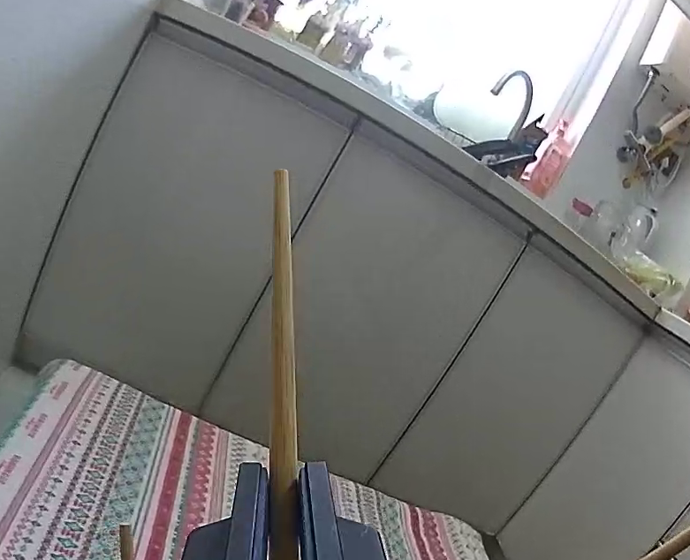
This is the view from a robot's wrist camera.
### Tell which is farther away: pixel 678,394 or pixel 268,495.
pixel 678,394

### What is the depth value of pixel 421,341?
106.5 centimetres

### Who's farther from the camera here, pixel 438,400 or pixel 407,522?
pixel 438,400

